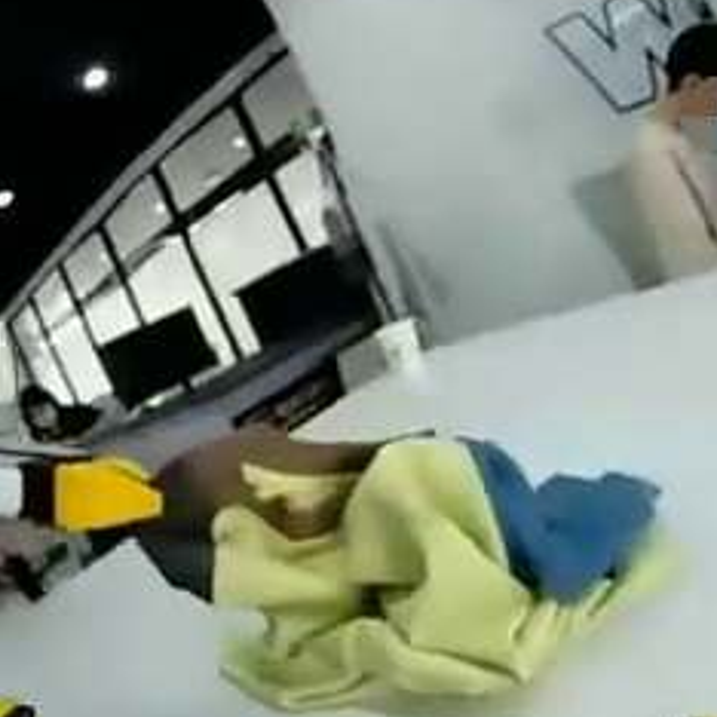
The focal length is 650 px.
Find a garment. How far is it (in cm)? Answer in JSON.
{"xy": [399, 602], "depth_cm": 28.5}
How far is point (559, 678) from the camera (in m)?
0.255
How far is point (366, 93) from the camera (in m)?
2.628
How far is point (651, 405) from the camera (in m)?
0.498
